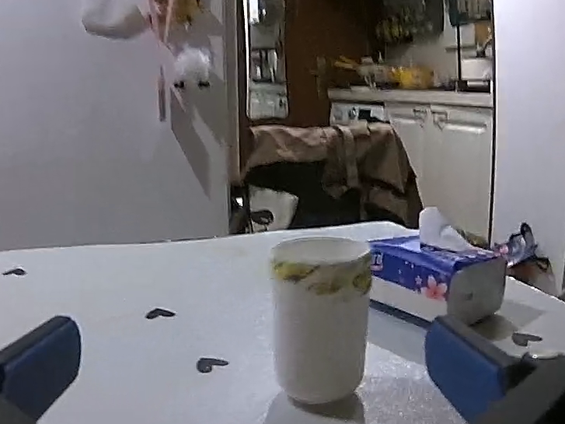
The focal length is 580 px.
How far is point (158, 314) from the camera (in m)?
0.52
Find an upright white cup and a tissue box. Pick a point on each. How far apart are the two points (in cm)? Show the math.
Upright white cup: pixel (319, 318), depth ≈ 34.1 cm
Tissue box: pixel (432, 265), depth ≈ 45.6 cm
Offset across the image ≈ 10.7 cm
Depth offset = 45.6 - 34.1 = 11.5 cm
Distance = sqrt(offset across the image^2 + depth offset^2) = sqrt(10.7^2 + 11.5^2) = 15.7 cm
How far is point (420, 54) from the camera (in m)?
3.27
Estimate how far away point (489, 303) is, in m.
0.47
